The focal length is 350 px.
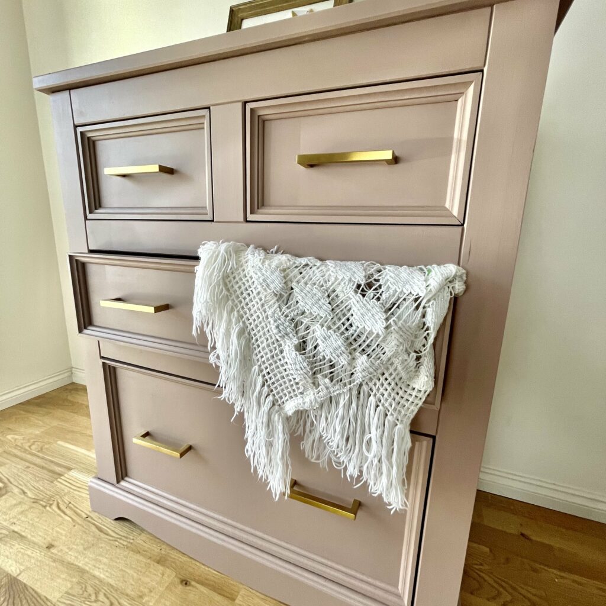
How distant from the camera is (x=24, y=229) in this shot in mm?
1439

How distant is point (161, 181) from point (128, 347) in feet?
1.23

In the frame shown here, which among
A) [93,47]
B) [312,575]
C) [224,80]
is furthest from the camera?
[93,47]

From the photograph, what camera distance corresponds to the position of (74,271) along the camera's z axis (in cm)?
78

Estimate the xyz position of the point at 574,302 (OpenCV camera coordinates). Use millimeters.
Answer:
(692, -1, 881)

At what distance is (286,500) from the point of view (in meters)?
0.69

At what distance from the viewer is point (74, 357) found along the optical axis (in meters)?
1.69

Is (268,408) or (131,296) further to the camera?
(131,296)

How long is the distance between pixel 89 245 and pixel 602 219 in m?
1.20

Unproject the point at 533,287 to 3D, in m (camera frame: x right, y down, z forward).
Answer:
(0.61, -0.04, 0.91)

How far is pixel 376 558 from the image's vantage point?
643 millimetres

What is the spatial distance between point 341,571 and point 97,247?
0.84 m

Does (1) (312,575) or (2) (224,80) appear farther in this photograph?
(1) (312,575)

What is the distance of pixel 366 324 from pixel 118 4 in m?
1.45

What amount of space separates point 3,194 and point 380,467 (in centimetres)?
168

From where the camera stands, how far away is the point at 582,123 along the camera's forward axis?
81 cm

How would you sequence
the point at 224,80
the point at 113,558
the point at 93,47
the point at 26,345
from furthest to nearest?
the point at 26,345 > the point at 93,47 > the point at 113,558 > the point at 224,80

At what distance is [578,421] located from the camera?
0.93 m

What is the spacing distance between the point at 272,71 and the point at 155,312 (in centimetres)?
48

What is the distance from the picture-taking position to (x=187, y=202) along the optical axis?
0.67 metres

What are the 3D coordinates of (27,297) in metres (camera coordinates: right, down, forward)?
(-1.19, -0.02, 1.49)

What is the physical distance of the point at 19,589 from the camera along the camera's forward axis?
74 centimetres
